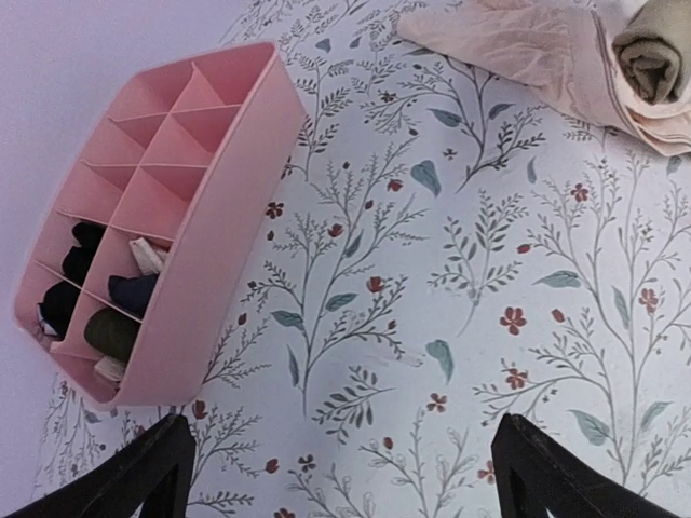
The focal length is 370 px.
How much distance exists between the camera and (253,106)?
0.247 m

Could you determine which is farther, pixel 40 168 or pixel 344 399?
pixel 40 168

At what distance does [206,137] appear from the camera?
323 mm

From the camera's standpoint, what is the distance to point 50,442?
0.294m

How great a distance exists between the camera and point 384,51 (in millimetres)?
336

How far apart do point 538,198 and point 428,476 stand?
0.195 meters

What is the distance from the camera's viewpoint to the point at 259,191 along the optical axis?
0.923 feet

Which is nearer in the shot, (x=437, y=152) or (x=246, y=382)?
(x=246, y=382)

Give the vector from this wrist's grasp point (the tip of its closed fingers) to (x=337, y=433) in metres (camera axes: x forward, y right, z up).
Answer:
(0.121, -0.003, -0.062)

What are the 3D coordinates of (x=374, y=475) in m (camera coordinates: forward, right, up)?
(0.197, 0.019, -0.135)

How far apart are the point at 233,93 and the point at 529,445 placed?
365 mm

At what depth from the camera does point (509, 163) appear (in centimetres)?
24.6

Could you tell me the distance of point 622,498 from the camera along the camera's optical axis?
0.046 m

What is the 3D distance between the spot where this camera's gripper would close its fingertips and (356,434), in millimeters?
132

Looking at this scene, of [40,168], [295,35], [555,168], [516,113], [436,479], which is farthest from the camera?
[295,35]

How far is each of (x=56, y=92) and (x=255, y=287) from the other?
1.010 feet

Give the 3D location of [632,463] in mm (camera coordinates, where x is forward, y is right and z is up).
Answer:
(146, 171, -124)

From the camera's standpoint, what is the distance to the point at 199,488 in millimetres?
227

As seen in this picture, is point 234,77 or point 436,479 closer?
point 436,479

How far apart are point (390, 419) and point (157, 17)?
1.677 feet

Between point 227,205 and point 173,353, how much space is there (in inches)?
4.23

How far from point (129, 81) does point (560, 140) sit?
443mm

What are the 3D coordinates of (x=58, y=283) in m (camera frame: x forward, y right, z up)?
(0.302, -0.293, -0.030)

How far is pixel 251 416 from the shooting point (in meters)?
0.237

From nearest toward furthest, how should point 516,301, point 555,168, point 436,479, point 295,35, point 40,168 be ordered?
point 436,479 → point 516,301 → point 555,168 → point 40,168 → point 295,35

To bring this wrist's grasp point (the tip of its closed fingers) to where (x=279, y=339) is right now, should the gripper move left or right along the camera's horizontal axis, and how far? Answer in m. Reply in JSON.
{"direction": "left", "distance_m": 0.045}

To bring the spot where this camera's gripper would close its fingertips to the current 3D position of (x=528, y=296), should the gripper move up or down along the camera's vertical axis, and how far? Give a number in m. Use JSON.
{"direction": "up", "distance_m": 0.026}
